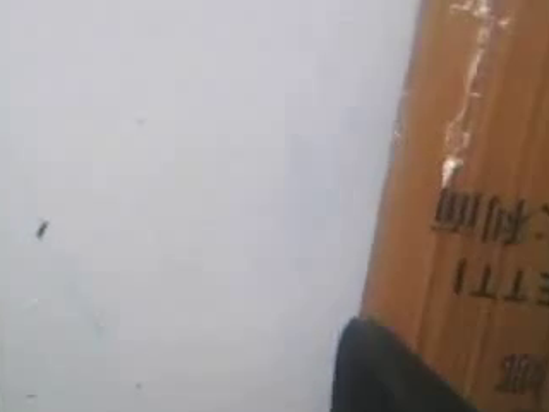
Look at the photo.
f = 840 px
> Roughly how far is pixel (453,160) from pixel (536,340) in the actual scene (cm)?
Estimated: 4 centimetres.
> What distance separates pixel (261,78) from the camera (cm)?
Estimated at 20 centimetres.
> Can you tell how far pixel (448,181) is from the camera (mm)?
Estimated at 195 millimetres.
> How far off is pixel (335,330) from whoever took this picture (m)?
It's roughly 0.22 metres from the lens.
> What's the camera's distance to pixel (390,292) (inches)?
That's 8 inches.
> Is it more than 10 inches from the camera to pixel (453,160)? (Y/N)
N.
